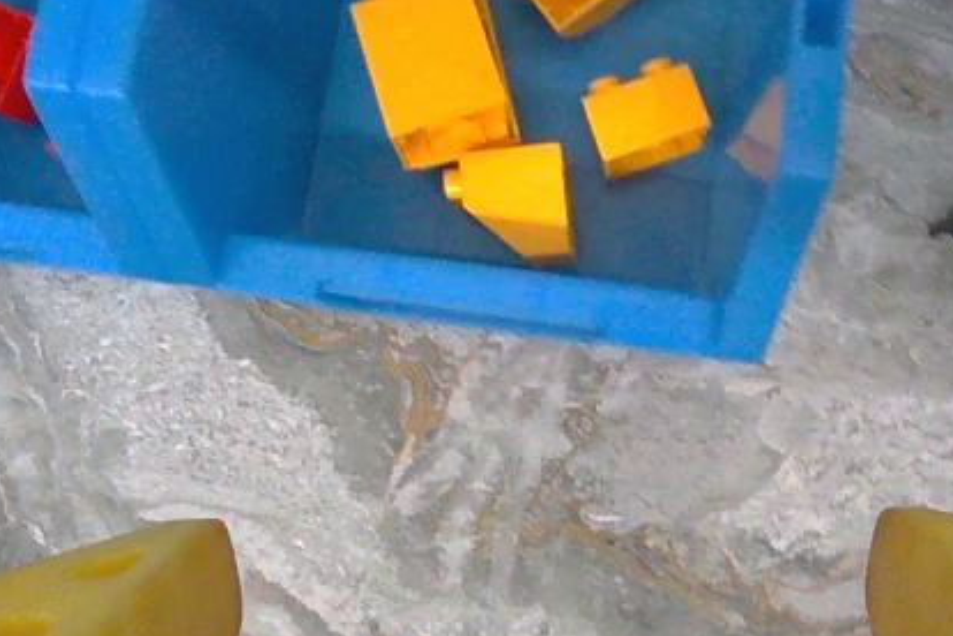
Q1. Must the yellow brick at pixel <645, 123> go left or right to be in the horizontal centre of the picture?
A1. Left

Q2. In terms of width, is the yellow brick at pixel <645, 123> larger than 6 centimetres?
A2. No

